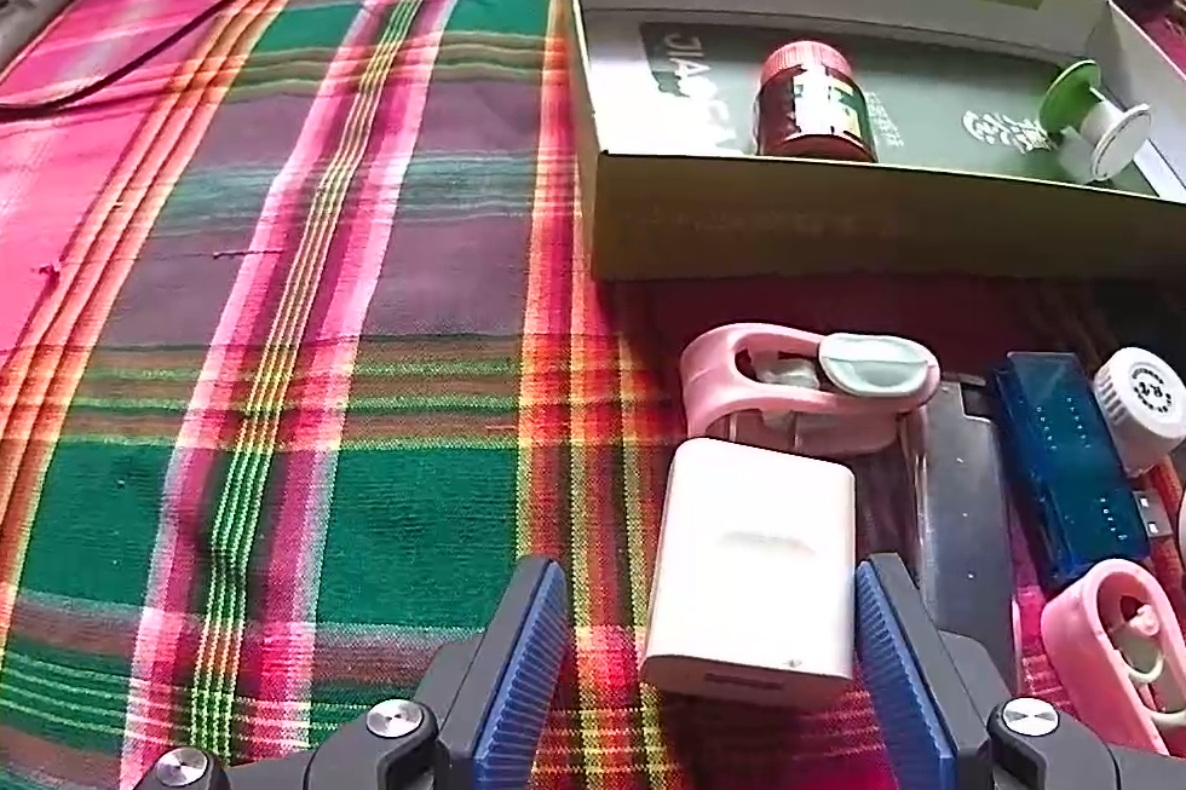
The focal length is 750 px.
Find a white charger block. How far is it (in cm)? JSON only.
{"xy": [755, 540], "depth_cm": 11.8}
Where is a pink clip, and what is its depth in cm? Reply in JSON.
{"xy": [796, 419], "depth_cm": 13.8}
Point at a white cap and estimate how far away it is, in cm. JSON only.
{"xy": [1139, 392], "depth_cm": 15.4}
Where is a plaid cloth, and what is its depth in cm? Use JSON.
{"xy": [205, 397], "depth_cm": 13.7}
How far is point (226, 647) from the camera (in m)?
0.109
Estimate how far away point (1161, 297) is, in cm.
20.7
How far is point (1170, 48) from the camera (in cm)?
38.0
